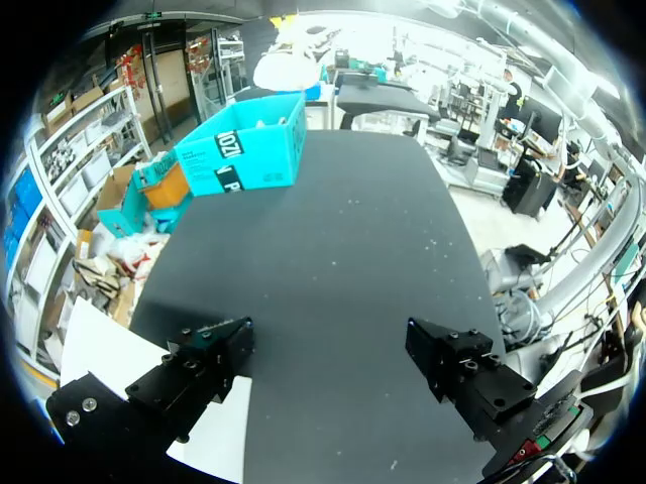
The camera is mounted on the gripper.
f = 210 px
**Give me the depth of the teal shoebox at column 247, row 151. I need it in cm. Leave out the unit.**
40.7

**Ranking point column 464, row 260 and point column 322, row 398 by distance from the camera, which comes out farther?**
point column 464, row 260

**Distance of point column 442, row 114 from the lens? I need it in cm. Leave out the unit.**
242.7

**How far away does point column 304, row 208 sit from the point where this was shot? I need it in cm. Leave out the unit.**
44.2

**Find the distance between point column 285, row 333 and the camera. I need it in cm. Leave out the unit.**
28.2

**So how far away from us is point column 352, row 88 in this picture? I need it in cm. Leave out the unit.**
147.1

